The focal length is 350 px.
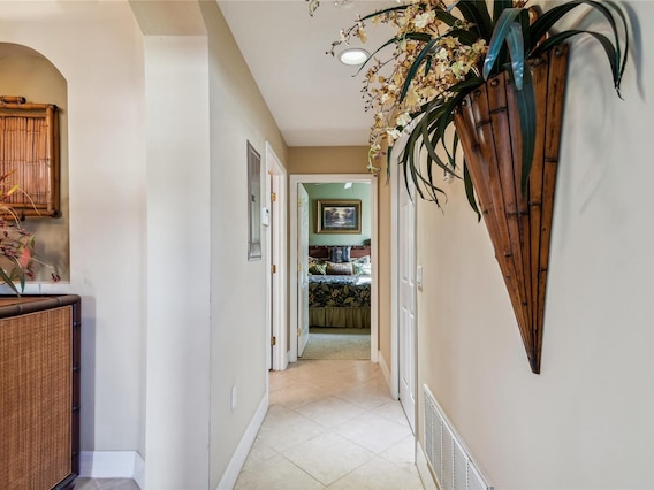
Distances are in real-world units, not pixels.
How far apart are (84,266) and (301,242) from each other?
228 cm

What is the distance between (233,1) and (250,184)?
0.93 meters

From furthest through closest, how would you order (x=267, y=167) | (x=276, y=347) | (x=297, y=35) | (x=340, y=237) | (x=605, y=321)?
(x=340, y=237)
(x=276, y=347)
(x=267, y=167)
(x=297, y=35)
(x=605, y=321)

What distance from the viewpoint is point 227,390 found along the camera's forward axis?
1705mm

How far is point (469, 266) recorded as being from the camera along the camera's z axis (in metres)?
1.14

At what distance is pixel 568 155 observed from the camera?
635mm

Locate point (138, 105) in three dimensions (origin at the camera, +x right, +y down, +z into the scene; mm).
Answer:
(-1002, -746, 1862)

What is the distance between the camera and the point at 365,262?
269 inches

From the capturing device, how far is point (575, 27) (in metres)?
0.61

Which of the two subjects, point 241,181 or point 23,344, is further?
point 241,181

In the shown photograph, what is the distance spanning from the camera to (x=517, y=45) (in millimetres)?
525

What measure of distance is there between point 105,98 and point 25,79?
51 cm

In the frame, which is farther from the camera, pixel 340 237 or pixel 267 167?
pixel 340 237

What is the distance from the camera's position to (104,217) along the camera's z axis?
6.13ft

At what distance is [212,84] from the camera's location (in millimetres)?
1495

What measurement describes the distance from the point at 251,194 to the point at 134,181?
25.1 inches

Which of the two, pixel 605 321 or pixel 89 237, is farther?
pixel 89 237

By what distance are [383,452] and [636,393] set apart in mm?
1893

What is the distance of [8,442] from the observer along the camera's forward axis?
1421 millimetres

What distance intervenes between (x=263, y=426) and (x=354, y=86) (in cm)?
242

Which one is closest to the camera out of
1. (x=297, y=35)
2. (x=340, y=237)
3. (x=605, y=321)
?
(x=605, y=321)

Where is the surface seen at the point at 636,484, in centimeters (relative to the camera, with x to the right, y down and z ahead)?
(46, 36, 50)

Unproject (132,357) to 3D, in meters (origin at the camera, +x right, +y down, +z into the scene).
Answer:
(-1.03, 0.60, 1.86)
